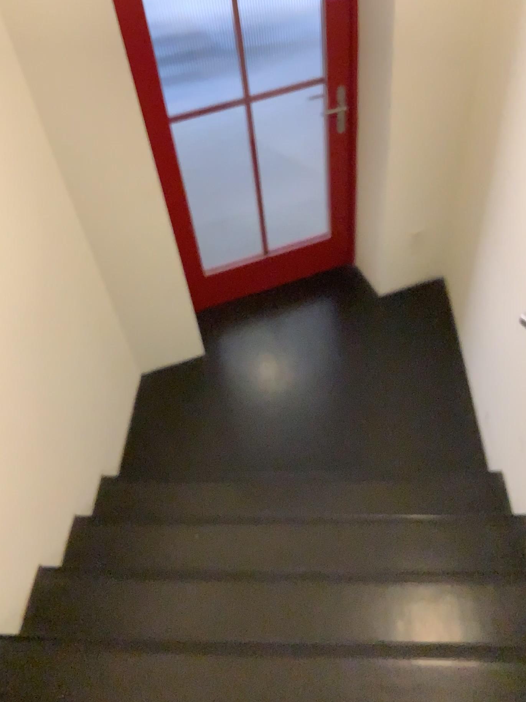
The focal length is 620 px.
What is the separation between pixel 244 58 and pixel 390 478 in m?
2.03

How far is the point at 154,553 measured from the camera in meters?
2.19

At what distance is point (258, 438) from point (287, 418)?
0.58ft

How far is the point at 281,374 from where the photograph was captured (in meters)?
3.18

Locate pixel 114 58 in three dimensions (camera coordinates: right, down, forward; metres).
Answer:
(-0.51, -1.01, 2.14)

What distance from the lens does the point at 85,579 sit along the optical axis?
2062 millimetres

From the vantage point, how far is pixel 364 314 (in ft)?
11.2

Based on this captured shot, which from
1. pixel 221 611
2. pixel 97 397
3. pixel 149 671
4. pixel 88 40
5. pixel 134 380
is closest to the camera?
pixel 149 671

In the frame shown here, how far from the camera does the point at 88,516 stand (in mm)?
2480

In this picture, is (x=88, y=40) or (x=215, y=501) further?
(x=215, y=501)

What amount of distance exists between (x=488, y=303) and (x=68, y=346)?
1665mm

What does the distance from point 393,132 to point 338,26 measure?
1.65 ft

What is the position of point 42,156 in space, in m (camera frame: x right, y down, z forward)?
(-0.78, -0.69, 2.21)

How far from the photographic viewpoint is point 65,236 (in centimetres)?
239

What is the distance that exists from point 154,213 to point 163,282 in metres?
0.37

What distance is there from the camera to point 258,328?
341 cm

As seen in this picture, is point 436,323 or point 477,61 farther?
point 436,323

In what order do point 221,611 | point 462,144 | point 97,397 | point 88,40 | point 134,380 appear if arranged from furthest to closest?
point 134,380
point 462,144
point 97,397
point 88,40
point 221,611

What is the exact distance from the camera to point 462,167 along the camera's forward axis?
9.65 ft

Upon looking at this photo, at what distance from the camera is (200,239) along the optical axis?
4031 millimetres

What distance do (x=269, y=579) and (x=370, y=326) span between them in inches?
66.7

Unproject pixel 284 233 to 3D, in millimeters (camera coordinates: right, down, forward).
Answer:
(133, -730, 3873)

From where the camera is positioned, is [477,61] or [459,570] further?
[477,61]
